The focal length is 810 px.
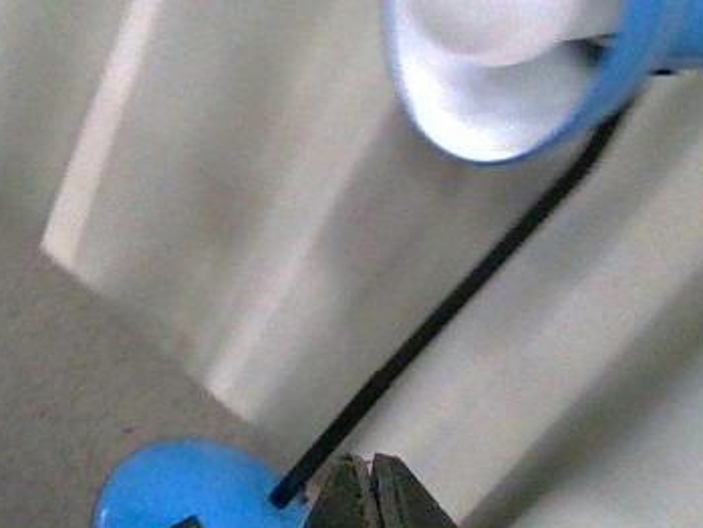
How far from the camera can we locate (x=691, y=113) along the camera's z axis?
1.210ft

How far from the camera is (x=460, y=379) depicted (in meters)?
0.464

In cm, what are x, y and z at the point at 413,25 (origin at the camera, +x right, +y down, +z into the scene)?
(2.1, -8.3, 28.7)

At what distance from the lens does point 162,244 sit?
570 millimetres

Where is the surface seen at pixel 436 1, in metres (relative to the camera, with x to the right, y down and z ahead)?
(0.027, -0.084, 0.263)

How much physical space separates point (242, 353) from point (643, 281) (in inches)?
9.77

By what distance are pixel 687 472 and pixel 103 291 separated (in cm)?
39.6

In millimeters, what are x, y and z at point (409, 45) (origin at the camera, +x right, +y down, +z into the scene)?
(20, -78, 293)

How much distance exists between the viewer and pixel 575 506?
46.3 cm

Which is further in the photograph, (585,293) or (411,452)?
(411,452)

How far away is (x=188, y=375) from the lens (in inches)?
21.40

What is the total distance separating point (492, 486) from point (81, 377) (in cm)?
26.2

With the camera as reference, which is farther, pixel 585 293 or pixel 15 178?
pixel 15 178

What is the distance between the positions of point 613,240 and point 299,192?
19.2cm

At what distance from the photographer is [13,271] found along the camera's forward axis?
0.535 metres

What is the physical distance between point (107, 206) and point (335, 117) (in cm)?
17.4

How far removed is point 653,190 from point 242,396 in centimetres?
28.8

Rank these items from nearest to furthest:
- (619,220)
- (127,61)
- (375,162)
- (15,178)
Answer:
(619,220), (375,162), (127,61), (15,178)

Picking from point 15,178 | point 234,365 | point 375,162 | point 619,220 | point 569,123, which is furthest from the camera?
point 15,178

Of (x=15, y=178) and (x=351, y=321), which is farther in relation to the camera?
(x=15, y=178)

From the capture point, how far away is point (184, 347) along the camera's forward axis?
570mm

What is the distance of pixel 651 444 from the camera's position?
42.9 cm

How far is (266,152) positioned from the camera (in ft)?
1.788
